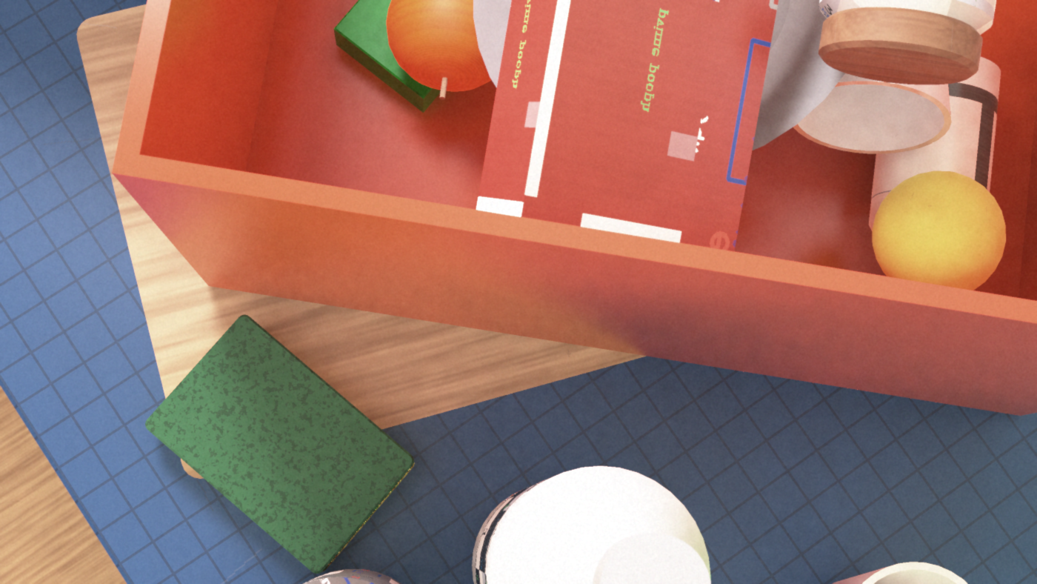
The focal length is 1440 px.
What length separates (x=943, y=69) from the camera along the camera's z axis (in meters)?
0.539

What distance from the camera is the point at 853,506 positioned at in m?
0.692

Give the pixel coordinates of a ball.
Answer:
[939, 231]

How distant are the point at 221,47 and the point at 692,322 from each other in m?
0.222

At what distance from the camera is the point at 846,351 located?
598 mm

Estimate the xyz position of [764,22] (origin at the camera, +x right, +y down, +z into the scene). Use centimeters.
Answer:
(9.4, -10.3, 54.8)

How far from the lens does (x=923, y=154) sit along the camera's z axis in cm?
66.7

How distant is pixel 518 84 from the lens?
0.524m

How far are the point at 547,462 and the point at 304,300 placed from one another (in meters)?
0.140

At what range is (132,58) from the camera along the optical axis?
0.704m

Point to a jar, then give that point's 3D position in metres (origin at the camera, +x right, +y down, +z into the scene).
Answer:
(905,38), at (0.140, -0.091, 0.518)

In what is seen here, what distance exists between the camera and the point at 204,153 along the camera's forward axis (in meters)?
0.583

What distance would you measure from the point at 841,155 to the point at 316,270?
27.9 cm

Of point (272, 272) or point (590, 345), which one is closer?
point (272, 272)

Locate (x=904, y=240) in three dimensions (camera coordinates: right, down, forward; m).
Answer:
(0.165, -0.022, 0.614)

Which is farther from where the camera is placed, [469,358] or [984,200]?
[469,358]

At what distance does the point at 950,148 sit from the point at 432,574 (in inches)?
12.29

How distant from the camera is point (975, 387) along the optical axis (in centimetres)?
64.1
